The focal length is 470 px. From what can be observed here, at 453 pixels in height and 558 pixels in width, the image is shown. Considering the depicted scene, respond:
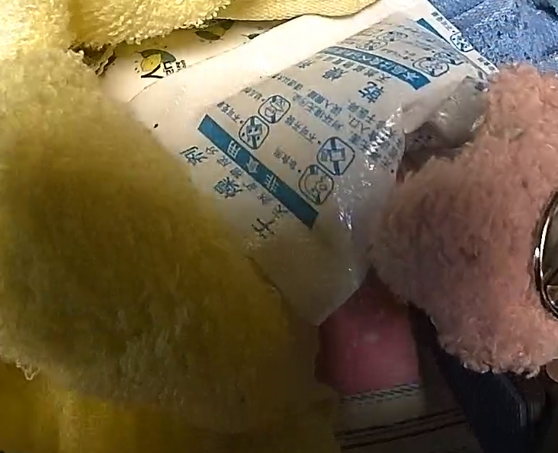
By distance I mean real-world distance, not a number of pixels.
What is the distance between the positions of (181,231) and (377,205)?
3.6cm

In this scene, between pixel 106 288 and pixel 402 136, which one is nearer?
pixel 106 288

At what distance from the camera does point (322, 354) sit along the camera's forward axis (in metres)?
0.113

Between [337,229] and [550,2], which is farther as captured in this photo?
[550,2]

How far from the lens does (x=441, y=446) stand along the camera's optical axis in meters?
0.106

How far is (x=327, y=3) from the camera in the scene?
0.370ft

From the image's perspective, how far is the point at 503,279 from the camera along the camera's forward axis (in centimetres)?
7.2

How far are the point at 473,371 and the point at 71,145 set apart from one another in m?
0.083

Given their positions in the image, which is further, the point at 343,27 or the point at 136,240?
the point at 343,27

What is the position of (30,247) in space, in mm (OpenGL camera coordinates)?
(-36, -4, -62)

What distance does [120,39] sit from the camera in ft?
0.326

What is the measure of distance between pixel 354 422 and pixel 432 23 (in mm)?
105

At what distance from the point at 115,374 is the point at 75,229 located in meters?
0.025

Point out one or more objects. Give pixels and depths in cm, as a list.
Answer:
- printed sachet (300, 134): 9.3 cm

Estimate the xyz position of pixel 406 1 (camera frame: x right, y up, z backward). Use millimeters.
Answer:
(38, 61, -119)

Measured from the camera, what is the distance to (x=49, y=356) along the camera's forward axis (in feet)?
0.218

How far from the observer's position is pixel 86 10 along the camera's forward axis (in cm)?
8.9

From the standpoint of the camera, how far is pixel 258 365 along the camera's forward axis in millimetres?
80
